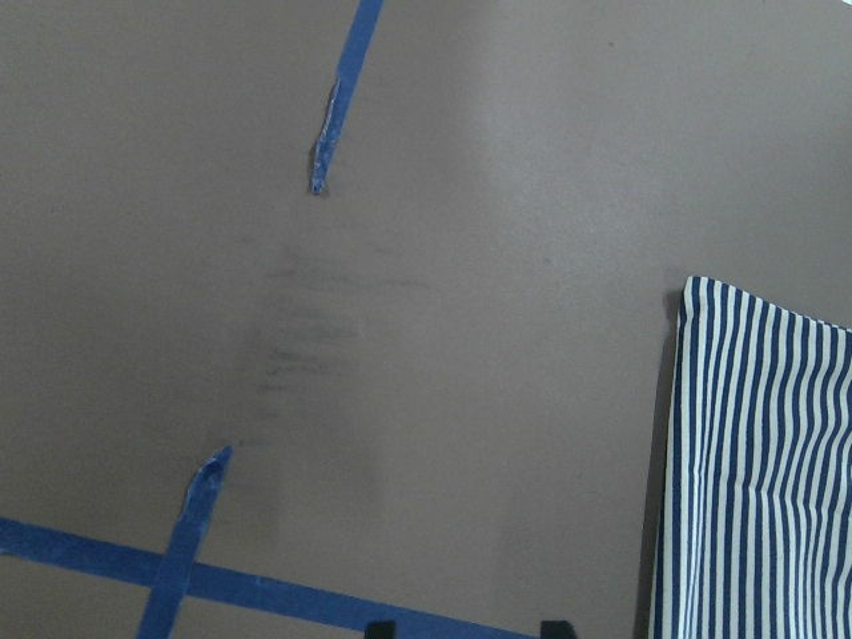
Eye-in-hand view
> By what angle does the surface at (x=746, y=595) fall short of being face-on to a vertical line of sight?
4 degrees
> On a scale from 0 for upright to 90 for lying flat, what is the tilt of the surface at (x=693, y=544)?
72 degrees
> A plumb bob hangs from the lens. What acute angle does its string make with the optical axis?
24 degrees
